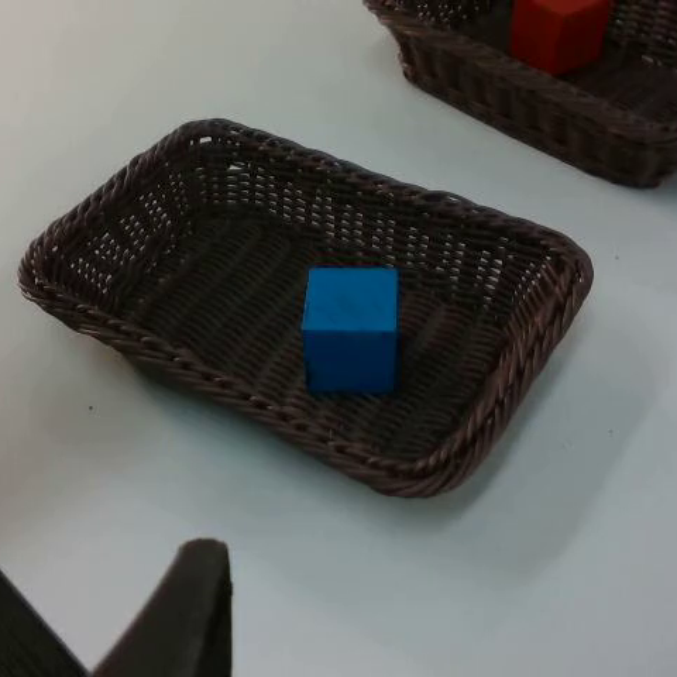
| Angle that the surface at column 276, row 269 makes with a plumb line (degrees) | 88 |
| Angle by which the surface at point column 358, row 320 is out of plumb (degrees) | 89 |
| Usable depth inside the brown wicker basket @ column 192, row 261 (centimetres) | 5.4 |
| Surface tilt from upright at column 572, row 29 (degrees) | 0 |
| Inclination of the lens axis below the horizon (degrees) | 47 |
